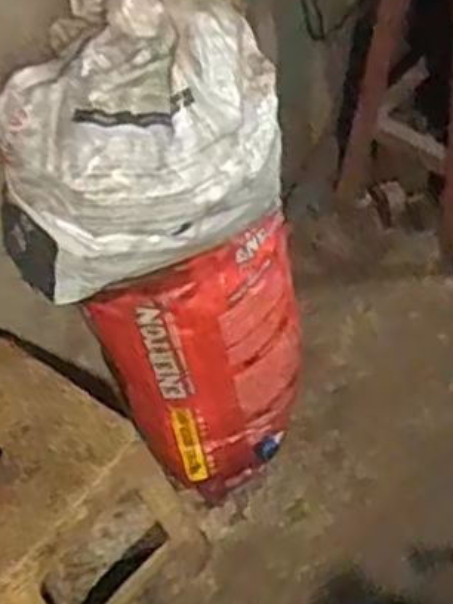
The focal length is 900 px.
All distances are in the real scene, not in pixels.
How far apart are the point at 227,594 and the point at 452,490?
0.457m

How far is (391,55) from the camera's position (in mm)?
1926

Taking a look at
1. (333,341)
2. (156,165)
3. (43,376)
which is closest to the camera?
(156,165)

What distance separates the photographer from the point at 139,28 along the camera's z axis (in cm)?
120.4

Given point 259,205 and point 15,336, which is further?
point 15,336

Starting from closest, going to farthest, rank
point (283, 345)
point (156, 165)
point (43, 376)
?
1. point (156, 165)
2. point (43, 376)
3. point (283, 345)

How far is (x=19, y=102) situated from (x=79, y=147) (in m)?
0.096

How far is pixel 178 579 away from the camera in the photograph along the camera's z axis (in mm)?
1584

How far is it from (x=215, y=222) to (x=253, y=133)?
0.420 feet

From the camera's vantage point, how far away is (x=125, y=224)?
1.221 meters

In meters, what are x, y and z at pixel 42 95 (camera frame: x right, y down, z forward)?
(-0.227, -0.252, 1.192)

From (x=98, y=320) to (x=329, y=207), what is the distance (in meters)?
0.904

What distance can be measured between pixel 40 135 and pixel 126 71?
135 millimetres

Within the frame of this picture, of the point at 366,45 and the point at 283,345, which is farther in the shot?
the point at 366,45

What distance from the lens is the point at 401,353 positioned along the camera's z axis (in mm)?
1816

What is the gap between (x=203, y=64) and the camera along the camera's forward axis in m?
1.209

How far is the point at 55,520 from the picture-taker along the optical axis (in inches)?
46.51

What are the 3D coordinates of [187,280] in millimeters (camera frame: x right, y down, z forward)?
(-56, -29, 1342)

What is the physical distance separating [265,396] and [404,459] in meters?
0.350

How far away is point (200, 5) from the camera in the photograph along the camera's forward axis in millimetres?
1219

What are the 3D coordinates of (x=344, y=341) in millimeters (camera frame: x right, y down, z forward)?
(241, 80, 1832)

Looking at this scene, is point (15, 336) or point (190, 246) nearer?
point (190, 246)

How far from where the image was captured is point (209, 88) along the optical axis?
1224 mm
